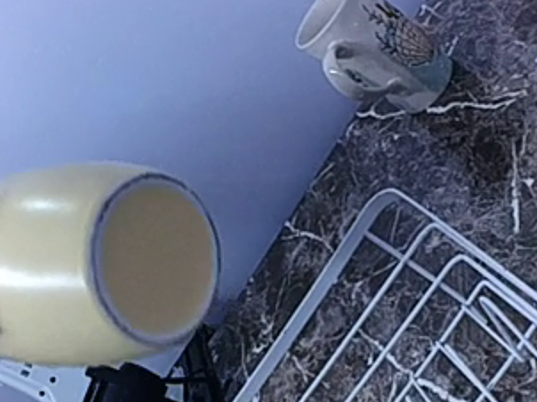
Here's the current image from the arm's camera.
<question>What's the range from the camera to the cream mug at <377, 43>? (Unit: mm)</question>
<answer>534 millimetres.</answer>
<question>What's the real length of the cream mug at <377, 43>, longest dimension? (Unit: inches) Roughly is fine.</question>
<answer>6 inches.</answer>
